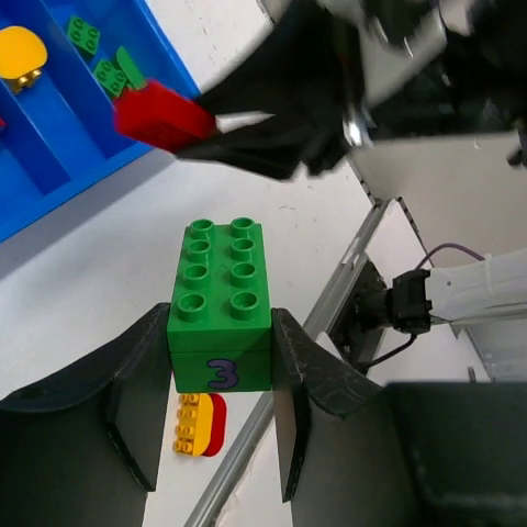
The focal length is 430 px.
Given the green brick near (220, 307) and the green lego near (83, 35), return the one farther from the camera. The more distant is the green lego.
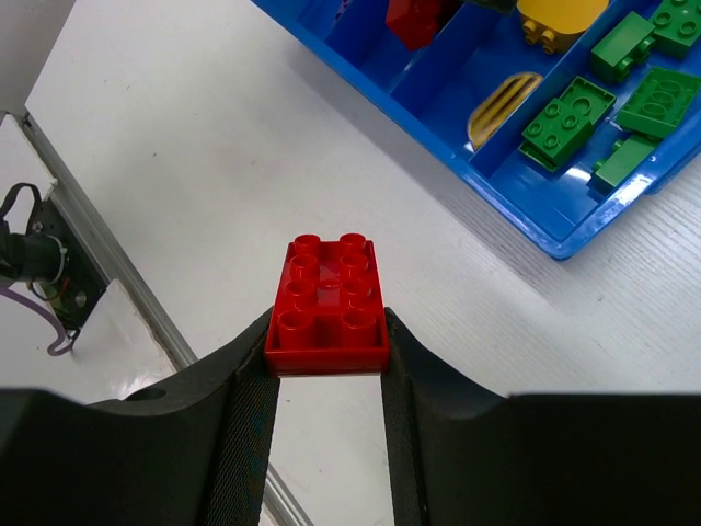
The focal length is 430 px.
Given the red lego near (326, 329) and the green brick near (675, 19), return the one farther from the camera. The more distant is the green brick.
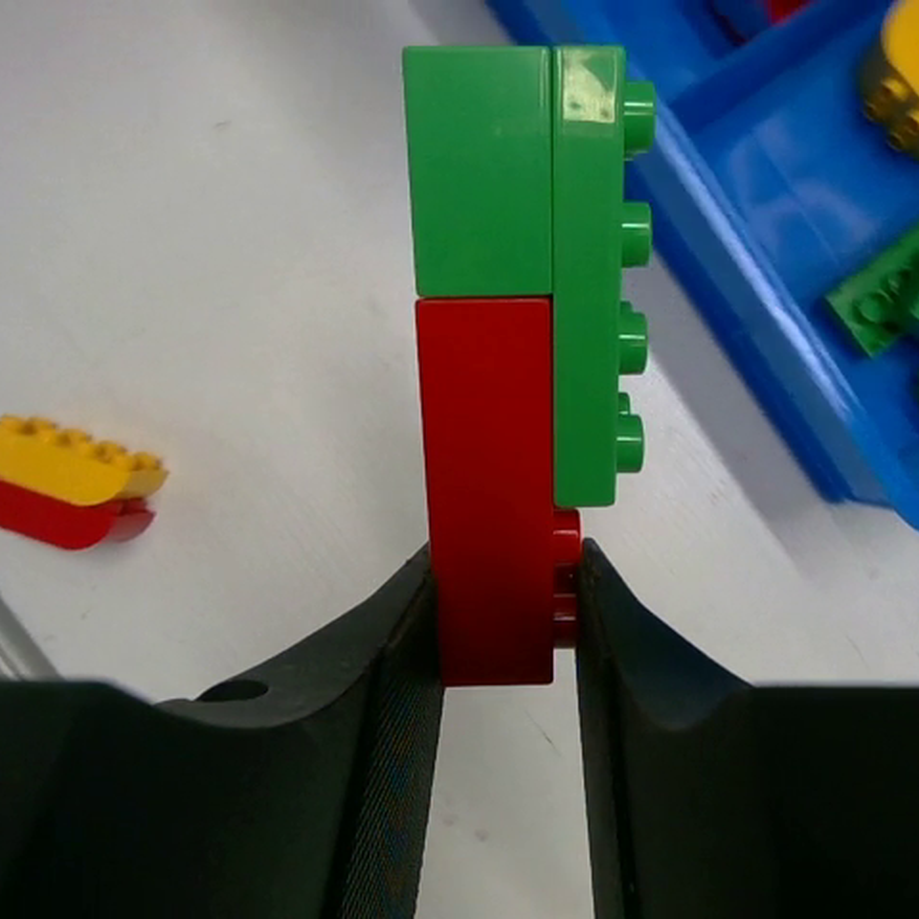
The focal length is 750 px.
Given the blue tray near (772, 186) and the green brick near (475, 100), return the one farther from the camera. The more distant is the blue tray.
